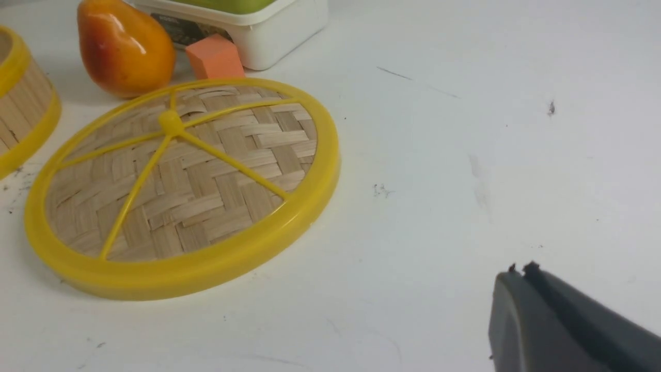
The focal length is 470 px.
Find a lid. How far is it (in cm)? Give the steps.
Location: (181, 186)
Opposite edges: (28, 240), (338, 137)
Span in the image = sqrt((338 - 28)**2 + (240 - 137)**2) = 327 px
Actual span ~ 21.4 cm
Distance = focal length * actual span / span in the image = 470 * 21.4 / 327 = 30.8 cm
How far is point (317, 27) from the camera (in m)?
0.495
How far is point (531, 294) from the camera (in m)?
0.097
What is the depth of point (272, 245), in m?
0.283
